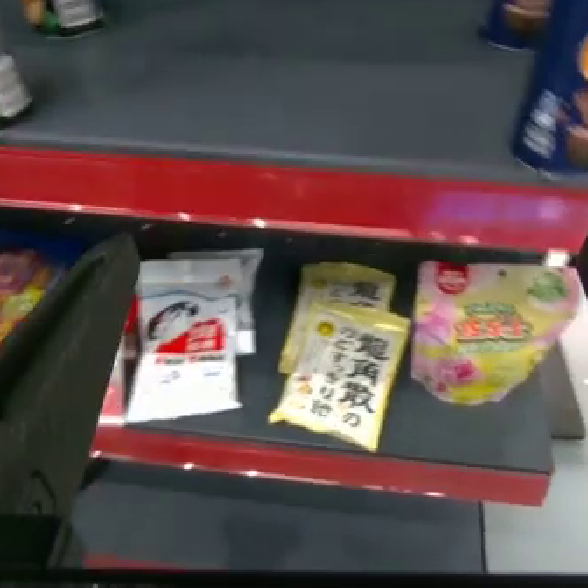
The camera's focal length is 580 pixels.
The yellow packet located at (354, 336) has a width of 12.0 centimetres.
